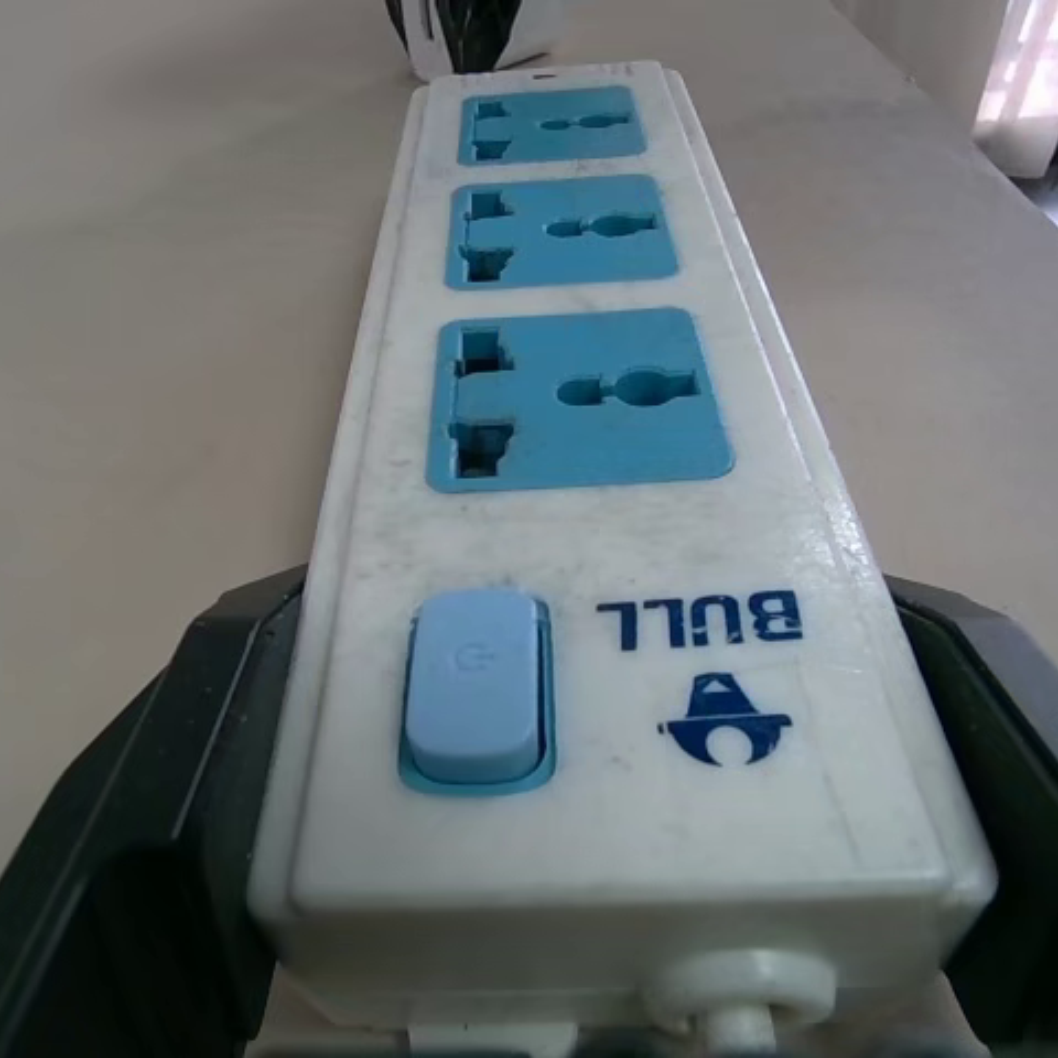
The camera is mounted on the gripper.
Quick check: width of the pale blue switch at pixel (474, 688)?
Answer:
Best guess: 11 mm.
